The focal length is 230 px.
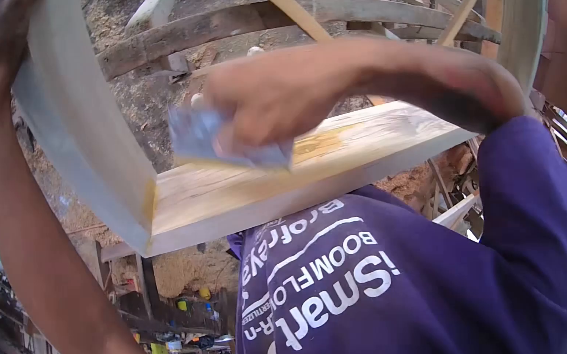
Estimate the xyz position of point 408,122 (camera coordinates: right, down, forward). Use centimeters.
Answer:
(21.5, -9.4, 33.7)

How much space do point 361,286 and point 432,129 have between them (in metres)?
0.293

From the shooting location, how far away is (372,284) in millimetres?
159

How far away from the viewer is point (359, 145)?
1.020ft

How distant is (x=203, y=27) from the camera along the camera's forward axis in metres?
0.245

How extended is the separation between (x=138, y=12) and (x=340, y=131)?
414mm

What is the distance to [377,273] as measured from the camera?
16.3cm

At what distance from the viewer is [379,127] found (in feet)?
1.105

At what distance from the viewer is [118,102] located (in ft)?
2.945

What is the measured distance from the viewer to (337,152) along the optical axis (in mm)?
306

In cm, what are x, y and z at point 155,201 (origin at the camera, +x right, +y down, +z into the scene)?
(-18.7, 3.6, 29.3)

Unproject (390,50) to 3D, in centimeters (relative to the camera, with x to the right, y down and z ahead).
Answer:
(6.6, -7.9, 11.3)

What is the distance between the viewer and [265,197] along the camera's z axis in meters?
0.279

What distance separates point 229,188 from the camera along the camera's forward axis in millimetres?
288
